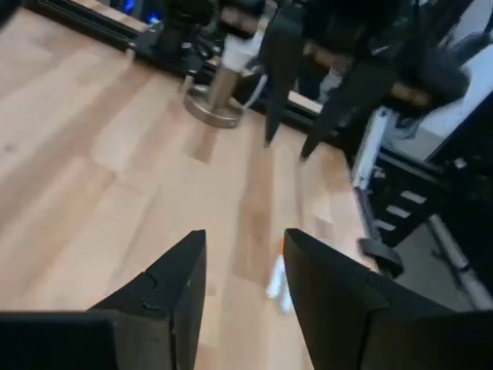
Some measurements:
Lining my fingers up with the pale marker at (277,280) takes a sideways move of 1.9 inches right.
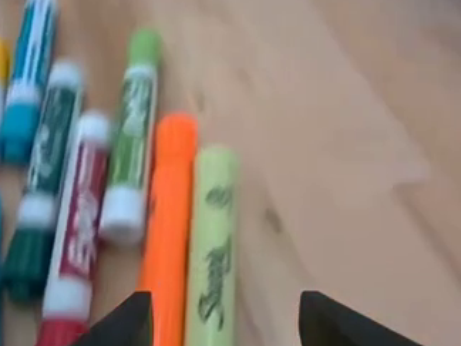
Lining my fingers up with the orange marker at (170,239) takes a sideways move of 0.6 inches left.
